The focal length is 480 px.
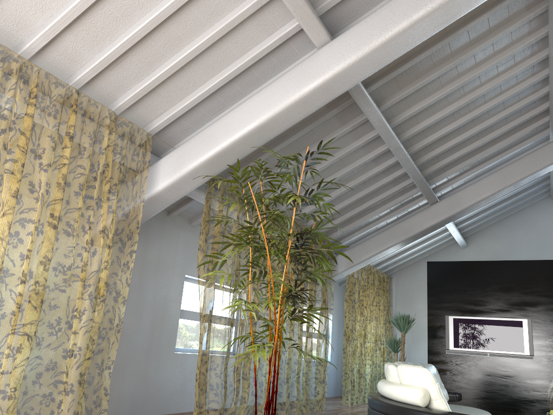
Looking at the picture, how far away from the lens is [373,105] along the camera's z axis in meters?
4.83

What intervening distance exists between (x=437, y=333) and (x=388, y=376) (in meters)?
4.98

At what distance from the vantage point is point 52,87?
30.5 ft

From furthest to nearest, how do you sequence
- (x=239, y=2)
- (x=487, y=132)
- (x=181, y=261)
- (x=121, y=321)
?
(x=121, y=321)
(x=487, y=132)
(x=181, y=261)
(x=239, y=2)

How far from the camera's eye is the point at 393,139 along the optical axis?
550cm

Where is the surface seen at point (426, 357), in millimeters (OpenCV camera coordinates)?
(3130, 3130, 9967)

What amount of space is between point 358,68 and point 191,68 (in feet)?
4.54

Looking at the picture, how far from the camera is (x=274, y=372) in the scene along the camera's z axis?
11.9 feet

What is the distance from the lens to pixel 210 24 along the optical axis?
370cm

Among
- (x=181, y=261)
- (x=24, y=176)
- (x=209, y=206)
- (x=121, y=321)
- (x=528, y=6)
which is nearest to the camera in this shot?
(x=528, y=6)

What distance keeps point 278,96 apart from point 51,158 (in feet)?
20.5

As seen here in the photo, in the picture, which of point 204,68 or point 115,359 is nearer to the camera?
point 204,68

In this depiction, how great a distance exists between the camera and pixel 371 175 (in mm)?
6508

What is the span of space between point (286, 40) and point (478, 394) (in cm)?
670

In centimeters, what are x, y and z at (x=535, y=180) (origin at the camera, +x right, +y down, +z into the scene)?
(471, -50, 870)

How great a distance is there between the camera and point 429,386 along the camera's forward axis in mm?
3318

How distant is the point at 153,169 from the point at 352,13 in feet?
7.33

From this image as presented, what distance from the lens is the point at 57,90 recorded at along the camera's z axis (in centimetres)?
918

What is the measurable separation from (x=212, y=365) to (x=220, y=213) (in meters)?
6.77

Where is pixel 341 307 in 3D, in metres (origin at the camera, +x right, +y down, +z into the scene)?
(1.39, 2.15, 10.35)

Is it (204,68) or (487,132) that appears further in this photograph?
(487,132)

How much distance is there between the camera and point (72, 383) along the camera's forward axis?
7.62m

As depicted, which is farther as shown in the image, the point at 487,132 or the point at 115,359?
the point at 487,132
